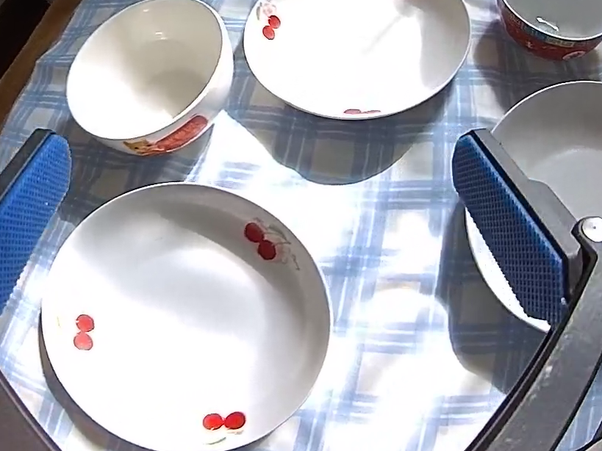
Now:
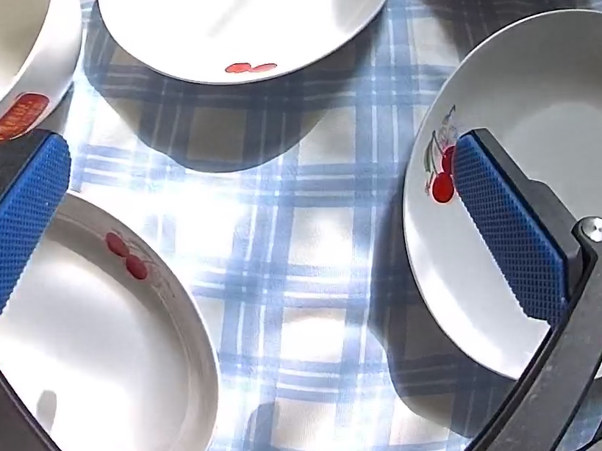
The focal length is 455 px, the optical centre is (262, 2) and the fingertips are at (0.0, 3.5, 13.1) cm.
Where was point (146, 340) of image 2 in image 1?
[266, 308]
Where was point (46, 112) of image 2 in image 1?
[202, 132]
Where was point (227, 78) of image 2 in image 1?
[344, 116]
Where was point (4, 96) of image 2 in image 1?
[181, 115]
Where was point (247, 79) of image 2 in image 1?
[356, 118]
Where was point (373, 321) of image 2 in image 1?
[439, 293]
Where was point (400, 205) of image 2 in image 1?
[463, 210]
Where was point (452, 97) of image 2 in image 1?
[497, 138]
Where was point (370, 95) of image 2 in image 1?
[443, 135]
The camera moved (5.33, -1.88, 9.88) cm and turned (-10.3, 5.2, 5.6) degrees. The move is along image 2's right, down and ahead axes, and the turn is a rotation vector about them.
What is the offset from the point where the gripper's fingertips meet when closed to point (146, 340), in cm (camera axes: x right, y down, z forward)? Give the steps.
In image 1: (266, 308)
Lens distortion: too large to triangulate
Depth by eye: about 17.5 cm
Right of the camera: about -5.8 cm
Down from the camera: about 16.9 cm
From the fingertips = (right, down, depth) - fingertips = (-5.8, 16.9, 17.5) - (0.0, 3.5, 13.1) = (-5.8, 13.4, 4.4) cm
Between the fingers? no
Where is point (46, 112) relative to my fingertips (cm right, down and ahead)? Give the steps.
In image 1: (202, 132)
Lens distortion: too large to triangulate
Depth by eye: about 22.8 cm
Right of the camera: about -12.0 cm
Down from the camera: about 6.1 cm
From the fingertips = (right, down, depth) - fingertips = (-12.0, 6.1, 22.8) - (0.0, 3.5, 13.1) = (-12.0, 2.6, 9.7) cm
Between the fingers? no
